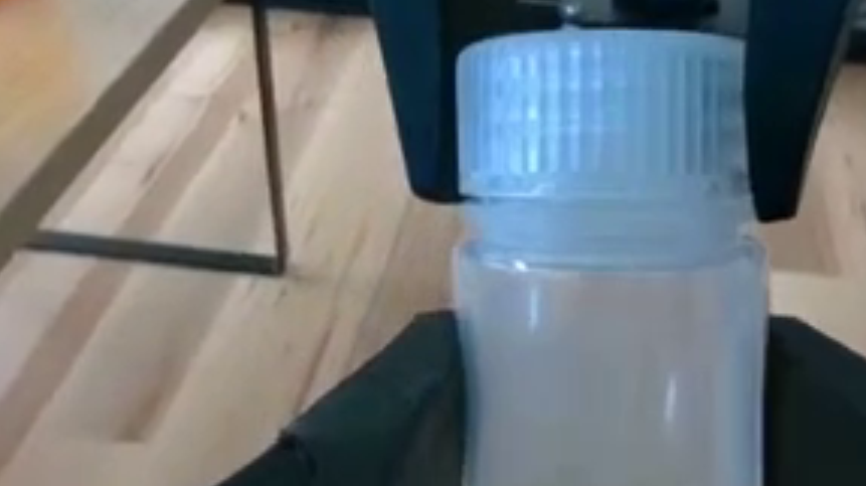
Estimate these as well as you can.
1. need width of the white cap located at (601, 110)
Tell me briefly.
Something like 1.6 cm.
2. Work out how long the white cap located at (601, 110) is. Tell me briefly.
Approximately 2.8 cm.
